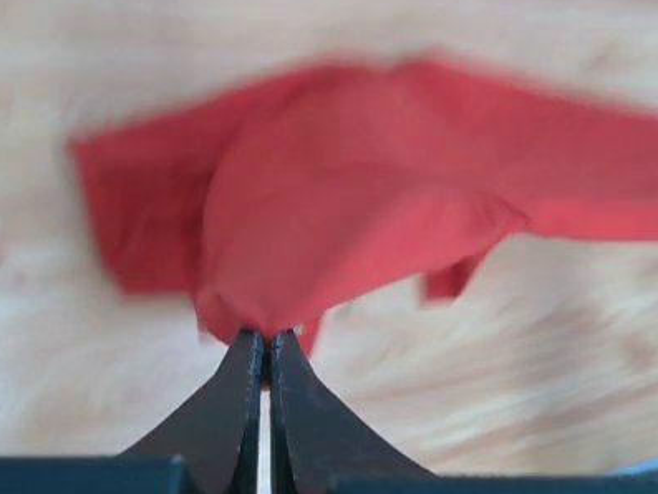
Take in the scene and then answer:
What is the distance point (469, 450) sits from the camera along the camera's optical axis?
0.608 meters

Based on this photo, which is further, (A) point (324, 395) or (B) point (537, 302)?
(B) point (537, 302)

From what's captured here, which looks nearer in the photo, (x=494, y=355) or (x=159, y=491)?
(x=159, y=491)

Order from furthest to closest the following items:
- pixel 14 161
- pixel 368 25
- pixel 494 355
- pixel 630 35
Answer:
pixel 630 35 → pixel 494 355 → pixel 368 25 → pixel 14 161

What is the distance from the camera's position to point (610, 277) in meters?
0.708

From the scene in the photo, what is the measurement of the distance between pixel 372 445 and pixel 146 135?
43.9cm

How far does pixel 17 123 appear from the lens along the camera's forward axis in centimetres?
44.7

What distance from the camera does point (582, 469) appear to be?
26.40 inches

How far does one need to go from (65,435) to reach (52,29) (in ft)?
0.979

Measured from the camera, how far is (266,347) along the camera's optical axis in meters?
0.128

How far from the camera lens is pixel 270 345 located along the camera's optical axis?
0.421 ft

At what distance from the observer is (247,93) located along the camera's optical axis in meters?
0.524

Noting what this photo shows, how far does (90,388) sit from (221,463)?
1.396 ft

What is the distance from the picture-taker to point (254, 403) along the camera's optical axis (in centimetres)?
9.8

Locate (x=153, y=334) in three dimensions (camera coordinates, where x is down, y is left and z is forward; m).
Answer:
(0.066, 0.134, 0.482)

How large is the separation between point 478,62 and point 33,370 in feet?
1.608

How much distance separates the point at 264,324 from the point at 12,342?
367mm

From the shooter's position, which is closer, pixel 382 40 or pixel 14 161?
pixel 14 161

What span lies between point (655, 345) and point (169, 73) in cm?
58.5

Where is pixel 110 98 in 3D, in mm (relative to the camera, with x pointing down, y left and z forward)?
(-113, 167, 479)

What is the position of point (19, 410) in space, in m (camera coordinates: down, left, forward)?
(0.115, 0.217, 0.434)

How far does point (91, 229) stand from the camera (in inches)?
18.34

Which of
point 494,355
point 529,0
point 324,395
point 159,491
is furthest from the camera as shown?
point 529,0
